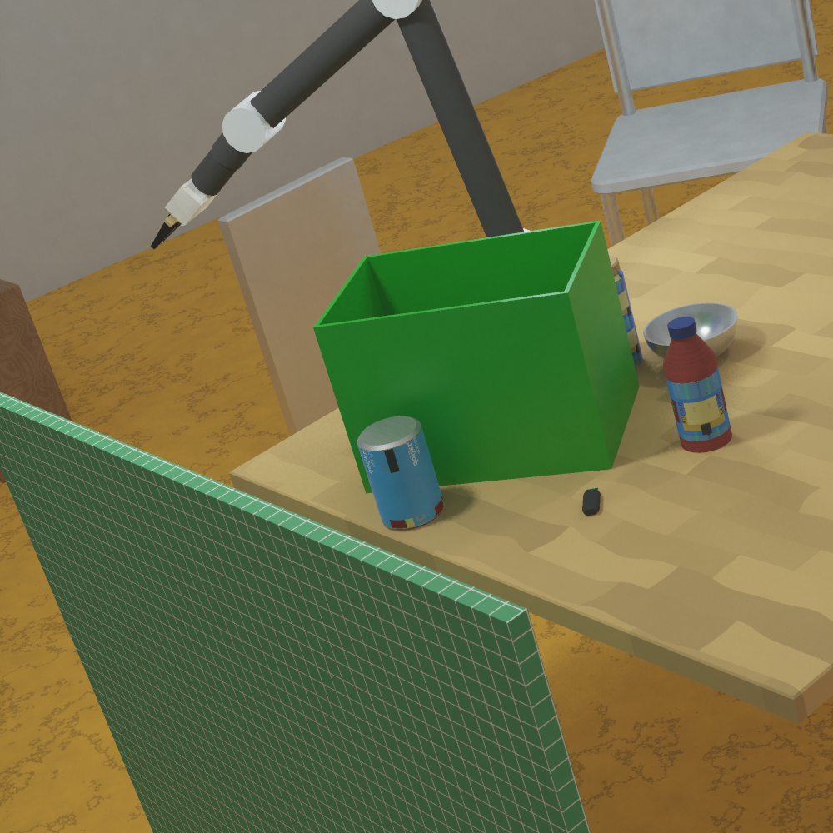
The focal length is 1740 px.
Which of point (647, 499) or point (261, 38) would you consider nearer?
point (647, 499)

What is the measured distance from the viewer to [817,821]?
89.68 inches

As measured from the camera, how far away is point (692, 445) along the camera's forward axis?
6.326ft

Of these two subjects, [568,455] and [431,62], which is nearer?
[568,455]

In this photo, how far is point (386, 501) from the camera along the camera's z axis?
1.936 meters

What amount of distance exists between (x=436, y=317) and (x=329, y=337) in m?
0.132

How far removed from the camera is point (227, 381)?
4164mm

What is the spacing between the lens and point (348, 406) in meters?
2.002

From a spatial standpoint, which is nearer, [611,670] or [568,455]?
[568,455]

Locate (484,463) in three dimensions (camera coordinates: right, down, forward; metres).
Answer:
(0.078, 0.054, 1.990)

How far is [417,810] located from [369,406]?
1.895 feet

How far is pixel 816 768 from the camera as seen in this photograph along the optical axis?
7.780 feet

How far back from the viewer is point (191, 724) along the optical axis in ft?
6.317

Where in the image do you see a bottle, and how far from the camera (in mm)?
(695, 389), 1892 mm

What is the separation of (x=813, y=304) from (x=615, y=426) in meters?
0.376

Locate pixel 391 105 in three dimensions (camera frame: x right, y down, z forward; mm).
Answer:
(-79, -996, 5563)

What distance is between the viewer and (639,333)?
225.2cm

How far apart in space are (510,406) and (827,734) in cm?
81.5
